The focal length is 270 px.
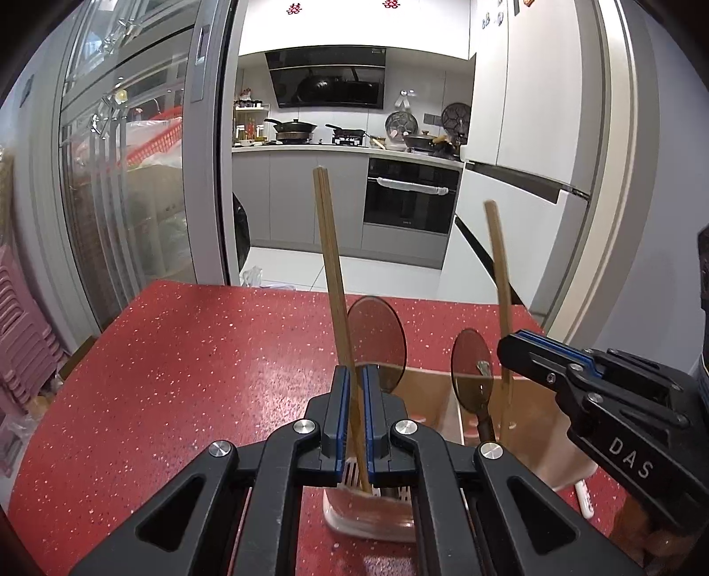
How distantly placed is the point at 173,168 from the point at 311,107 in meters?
1.839

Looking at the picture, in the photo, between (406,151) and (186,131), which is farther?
(406,151)

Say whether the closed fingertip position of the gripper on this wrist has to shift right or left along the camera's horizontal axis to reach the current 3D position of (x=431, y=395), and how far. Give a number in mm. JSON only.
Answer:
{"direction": "right", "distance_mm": 44}

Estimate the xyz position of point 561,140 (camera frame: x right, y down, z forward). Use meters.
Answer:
(0.408, -0.326, 0.360)

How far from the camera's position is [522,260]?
0.559 m

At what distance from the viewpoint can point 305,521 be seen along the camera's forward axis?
0.165 m

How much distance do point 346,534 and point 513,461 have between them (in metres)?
0.178

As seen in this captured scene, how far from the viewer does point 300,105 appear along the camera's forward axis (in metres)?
1.771

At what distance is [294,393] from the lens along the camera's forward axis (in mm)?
281

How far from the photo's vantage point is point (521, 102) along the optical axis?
1.630ft

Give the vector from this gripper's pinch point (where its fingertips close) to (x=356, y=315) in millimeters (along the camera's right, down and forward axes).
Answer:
(0, -29, 9)

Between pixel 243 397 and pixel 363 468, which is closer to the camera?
pixel 363 468

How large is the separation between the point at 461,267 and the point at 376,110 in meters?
1.577

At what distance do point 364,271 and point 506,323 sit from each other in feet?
5.448

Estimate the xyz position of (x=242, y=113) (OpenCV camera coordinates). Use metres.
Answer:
(-0.960, -1.575, 1.722)

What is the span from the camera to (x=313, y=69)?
1575 mm

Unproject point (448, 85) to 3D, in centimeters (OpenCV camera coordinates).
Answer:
(72.1, -172.8, 156.8)

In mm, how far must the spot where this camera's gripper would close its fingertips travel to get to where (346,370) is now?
17

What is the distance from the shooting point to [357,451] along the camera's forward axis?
0.357 feet

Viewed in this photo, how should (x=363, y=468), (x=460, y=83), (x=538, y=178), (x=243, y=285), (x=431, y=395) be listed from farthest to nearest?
(x=460, y=83), (x=243, y=285), (x=538, y=178), (x=431, y=395), (x=363, y=468)

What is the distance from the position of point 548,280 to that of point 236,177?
1996mm

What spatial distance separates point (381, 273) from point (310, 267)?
1.543ft

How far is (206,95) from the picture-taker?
0.925ft

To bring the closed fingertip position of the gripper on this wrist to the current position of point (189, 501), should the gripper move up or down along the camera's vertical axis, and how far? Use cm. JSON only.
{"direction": "down", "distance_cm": 1.7}

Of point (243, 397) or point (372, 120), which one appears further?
point (372, 120)

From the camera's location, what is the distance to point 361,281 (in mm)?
1685

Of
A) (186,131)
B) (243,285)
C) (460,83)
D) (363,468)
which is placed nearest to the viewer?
(363,468)
